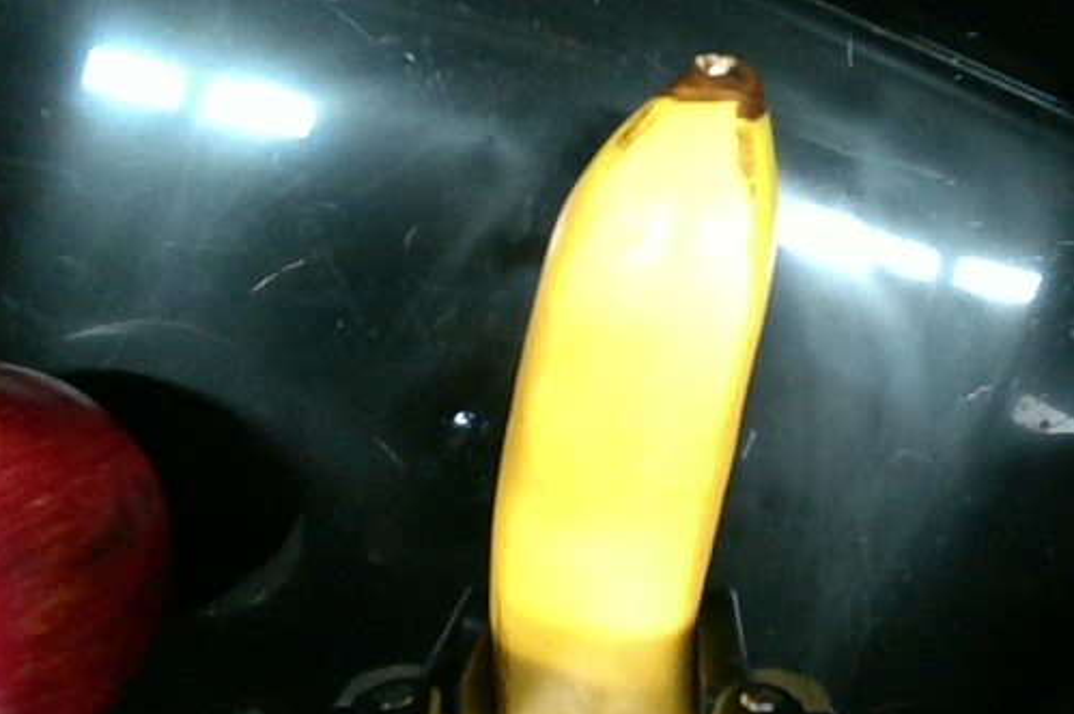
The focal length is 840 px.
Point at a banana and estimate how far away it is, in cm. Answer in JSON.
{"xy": [651, 300], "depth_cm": 13.2}
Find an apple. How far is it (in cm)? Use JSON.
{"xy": [63, 525], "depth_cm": 12.3}
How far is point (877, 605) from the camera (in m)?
0.184
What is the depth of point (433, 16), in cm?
16.3
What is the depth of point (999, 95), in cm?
17.3
